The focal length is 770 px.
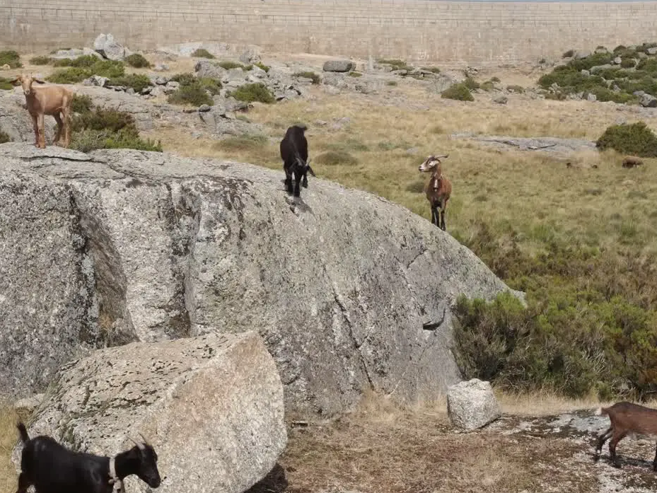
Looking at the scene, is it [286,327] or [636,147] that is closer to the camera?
[286,327]

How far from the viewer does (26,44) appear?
234 feet

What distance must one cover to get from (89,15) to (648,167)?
186 ft

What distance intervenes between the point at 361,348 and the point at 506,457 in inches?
104

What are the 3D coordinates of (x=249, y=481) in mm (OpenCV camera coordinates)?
(-746, 2230, 7321)

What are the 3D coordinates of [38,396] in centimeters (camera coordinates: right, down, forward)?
(-335, 173, 877)

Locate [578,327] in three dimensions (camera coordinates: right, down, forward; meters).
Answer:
(4.64, 1.50, 14.75)

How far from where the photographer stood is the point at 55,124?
26.9 m

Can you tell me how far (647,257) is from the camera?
2200cm

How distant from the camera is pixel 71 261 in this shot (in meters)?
9.66

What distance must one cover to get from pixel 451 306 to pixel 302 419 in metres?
4.60

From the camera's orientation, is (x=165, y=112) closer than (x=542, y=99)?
Yes

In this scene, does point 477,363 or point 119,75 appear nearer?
point 477,363

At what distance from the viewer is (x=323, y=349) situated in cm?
1058

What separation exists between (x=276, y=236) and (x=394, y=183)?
2157cm

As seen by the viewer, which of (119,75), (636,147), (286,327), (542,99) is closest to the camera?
(286,327)

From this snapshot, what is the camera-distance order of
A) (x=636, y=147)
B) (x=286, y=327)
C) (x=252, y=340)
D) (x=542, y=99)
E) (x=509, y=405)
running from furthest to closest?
(x=542, y=99) > (x=636, y=147) > (x=509, y=405) > (x=286, y=327) > (x=252, y=340)

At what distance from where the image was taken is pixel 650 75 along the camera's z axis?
7761cm

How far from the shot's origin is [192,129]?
3981 centimetres

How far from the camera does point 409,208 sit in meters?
26.7

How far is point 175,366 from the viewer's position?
7.52m

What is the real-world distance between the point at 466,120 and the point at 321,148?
44.1 feet

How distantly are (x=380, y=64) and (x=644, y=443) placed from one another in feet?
233
